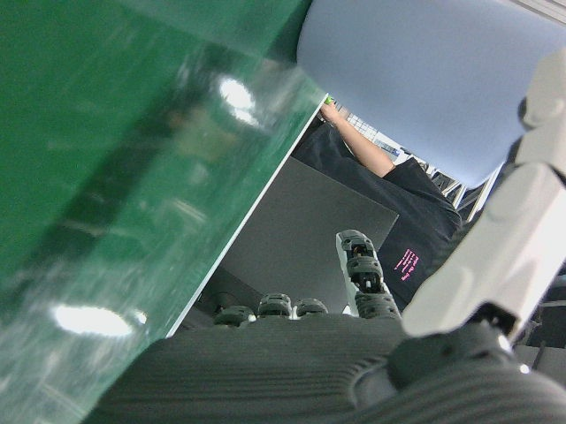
The camera's distance to point (219, 296) is greater than its distance to point (103, 47) by 58.0 cm.
The camera's distance to point (518, 24) is greater than its distance to point (28, 150) by 5.4 cm.
The camera is separated from point (499, 208) by 8.0 cm.
Along the camera's viewing axis, point (391, 347) is 8.5 cm out.
